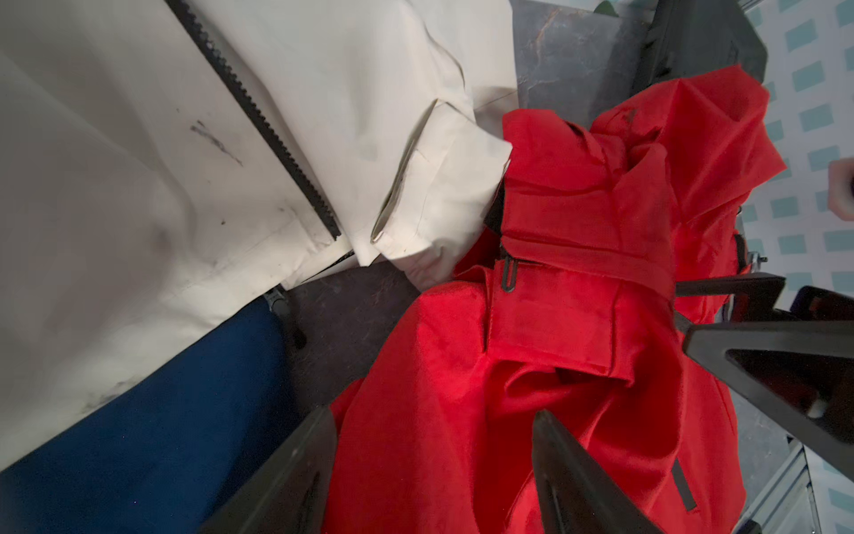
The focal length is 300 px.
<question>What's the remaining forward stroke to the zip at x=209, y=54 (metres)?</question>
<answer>It's 0.100 m.</answer>
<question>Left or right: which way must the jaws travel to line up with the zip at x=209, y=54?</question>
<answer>Pretty sure it's left.</answer>
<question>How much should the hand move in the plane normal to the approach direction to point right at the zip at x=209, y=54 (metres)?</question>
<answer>Move 0.102 m left and 0.105 m up.</answer>
